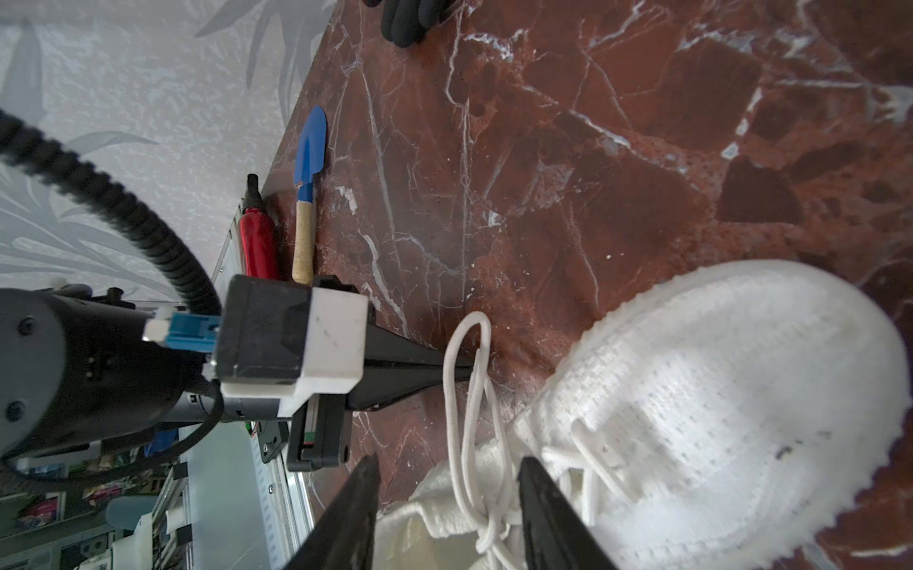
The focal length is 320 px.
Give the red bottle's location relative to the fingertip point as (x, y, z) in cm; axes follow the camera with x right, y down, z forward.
(-24.6, -10.7, 33.0)
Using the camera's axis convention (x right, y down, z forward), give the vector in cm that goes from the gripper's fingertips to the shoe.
(9.9, -1.4, 2.1)
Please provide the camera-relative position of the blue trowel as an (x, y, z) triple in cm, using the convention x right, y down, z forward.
(-16.9, -14.4, 39.8)
